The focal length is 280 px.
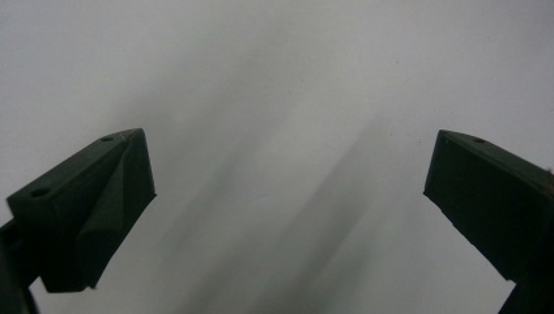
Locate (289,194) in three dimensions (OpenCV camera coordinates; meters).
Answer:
(0.005, 0.016, 0.126)

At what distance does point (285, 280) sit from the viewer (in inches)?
4.84

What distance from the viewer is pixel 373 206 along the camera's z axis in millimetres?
127

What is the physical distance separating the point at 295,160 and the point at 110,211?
0.254ft

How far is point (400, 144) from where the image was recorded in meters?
0.129

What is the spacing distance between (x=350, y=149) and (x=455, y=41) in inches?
2.89

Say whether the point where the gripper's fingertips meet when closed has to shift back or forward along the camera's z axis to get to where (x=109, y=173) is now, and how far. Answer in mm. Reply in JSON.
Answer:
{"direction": "back", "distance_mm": 40}

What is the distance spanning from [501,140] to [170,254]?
15.8 centimetres

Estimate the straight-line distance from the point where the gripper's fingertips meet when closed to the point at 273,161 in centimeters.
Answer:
2.1

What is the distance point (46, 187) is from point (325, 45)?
0.387 ft

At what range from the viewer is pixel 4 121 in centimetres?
12.4

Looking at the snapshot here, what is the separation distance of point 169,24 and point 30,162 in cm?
8.7

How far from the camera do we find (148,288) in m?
0.121

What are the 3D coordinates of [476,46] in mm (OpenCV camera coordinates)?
(95, -53, 134)

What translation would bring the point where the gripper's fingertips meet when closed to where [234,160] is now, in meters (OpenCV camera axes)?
(-0.024, 0.006, 0.019)

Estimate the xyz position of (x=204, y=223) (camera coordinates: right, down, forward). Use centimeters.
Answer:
(-3.2, 2.9, 12.4)

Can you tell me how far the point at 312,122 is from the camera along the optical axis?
0.423 ft

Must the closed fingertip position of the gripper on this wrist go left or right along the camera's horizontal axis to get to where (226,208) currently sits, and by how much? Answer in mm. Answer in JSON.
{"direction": "left", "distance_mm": 27}

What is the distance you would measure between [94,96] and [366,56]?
125mm

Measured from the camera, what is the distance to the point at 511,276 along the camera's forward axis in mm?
65

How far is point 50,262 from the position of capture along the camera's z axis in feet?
0.187

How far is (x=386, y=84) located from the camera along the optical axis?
0.131 meters
